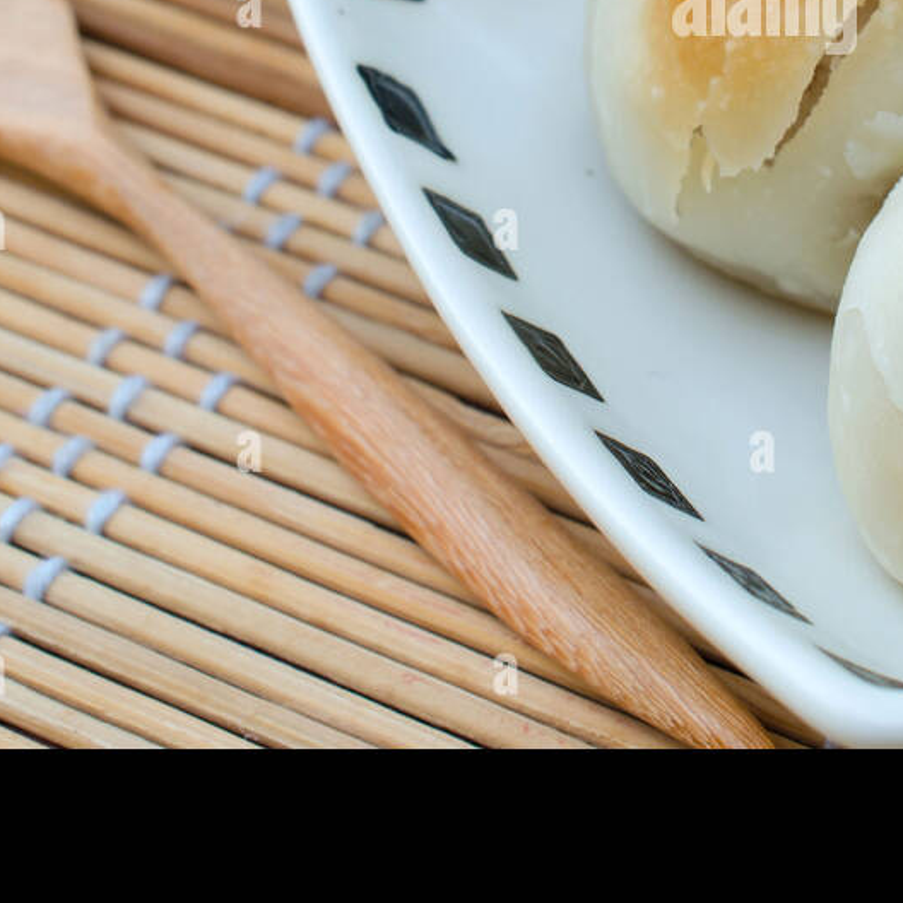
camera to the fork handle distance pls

Relative to the camera, the fork handle sits at a depth of 262 mm.

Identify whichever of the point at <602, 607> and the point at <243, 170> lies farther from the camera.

Of the point at <602, 607> and the point at <243, 170>, the one farther from the camera is the point at <243, 170>.

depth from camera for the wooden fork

The image puts the wooden fork at a depth of 293 mm.

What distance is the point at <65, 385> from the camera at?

From where the picture was taken, the point at <65, 385> is about 275 mm away.

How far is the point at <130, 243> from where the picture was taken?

Along the camera's viewing axis, the point at <130, 243> is 289 mm out.

